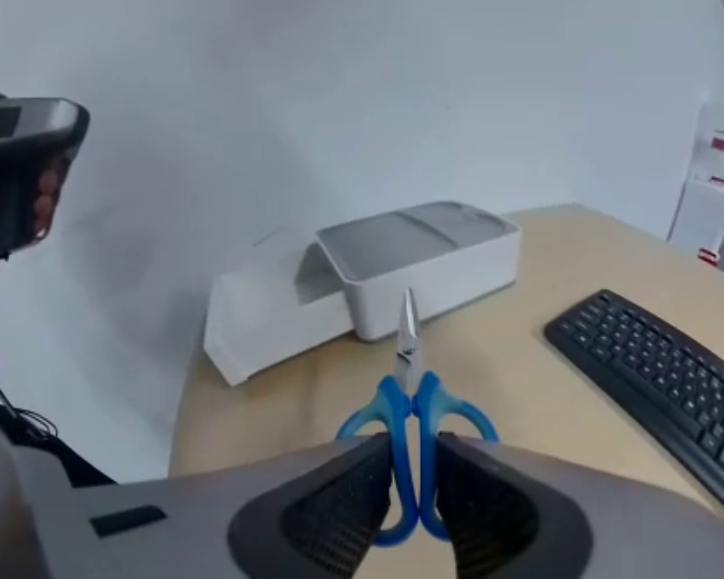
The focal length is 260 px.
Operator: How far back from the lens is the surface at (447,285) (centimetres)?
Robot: 30 centimetres
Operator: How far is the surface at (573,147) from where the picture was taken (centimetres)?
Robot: 54 centimetres
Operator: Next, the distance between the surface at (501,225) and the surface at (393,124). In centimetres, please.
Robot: 29 centimetres
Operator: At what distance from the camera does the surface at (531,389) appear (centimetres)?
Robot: 21 centimetres
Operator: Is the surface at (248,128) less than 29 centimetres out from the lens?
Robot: no
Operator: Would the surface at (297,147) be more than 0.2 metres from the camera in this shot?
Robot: yes
